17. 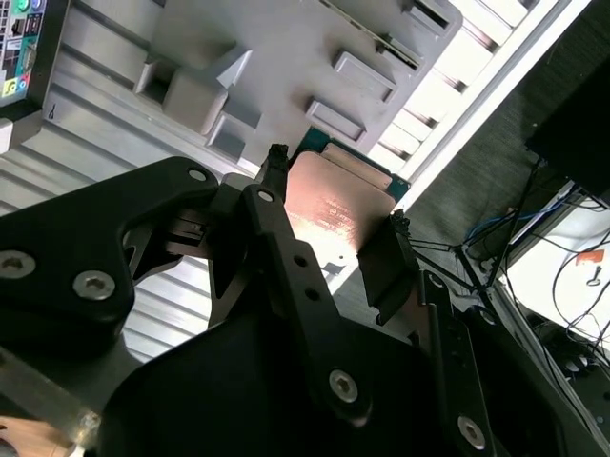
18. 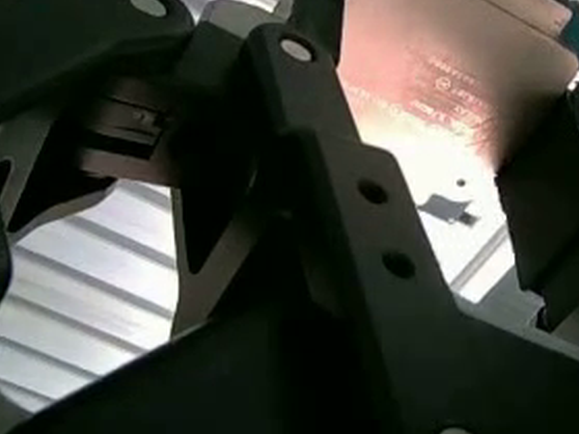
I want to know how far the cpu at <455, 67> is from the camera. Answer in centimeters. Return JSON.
{"estimate_cm": 13.9}
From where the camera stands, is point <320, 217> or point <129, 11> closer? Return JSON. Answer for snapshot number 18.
{"estimate": "point <320, 217>"}
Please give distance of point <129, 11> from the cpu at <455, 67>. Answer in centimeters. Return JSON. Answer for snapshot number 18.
{"estimate_cm": 6.1}
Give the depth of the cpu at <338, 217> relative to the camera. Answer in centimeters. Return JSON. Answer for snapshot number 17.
{"estimate_cm": 14.7}
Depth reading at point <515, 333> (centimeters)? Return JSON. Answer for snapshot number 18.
{"estimate_cm": 8.9}
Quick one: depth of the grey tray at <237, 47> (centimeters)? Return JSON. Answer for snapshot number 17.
{"estimate_cm": 31.3}
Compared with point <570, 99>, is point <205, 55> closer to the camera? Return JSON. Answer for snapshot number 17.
{"estimate": true}
